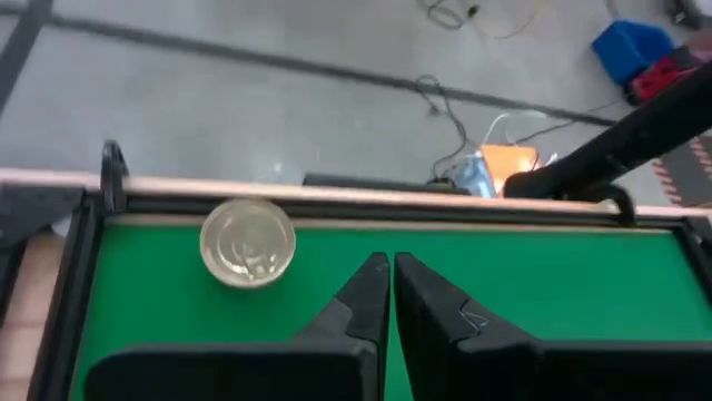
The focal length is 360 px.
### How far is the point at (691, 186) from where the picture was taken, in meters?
2.180 m

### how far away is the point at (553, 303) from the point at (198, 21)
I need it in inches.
68.0 in

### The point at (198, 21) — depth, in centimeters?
156.6 cm

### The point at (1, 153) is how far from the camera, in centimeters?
110.6 cm

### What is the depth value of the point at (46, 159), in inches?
44.7 in

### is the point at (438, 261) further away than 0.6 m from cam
no

